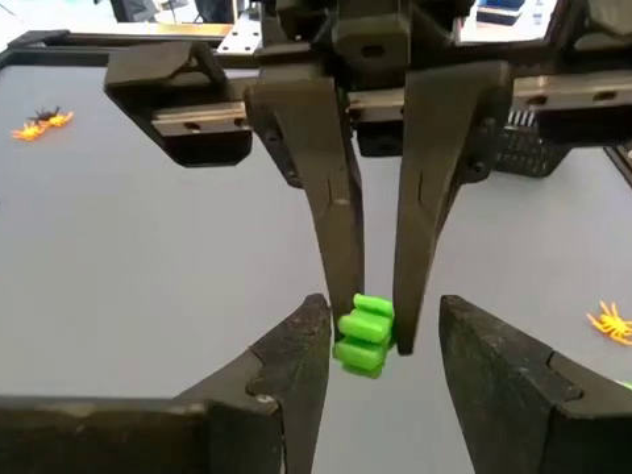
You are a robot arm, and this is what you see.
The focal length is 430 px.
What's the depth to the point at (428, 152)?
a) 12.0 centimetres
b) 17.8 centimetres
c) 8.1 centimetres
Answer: a)
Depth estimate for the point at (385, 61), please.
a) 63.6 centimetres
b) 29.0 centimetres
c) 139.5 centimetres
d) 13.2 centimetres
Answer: d)
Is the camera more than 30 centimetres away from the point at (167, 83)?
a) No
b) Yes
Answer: a)
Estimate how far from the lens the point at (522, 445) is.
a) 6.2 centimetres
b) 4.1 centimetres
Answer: a)
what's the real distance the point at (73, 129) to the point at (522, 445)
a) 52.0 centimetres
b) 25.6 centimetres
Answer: a)
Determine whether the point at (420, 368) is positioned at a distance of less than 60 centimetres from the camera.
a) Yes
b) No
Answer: a)
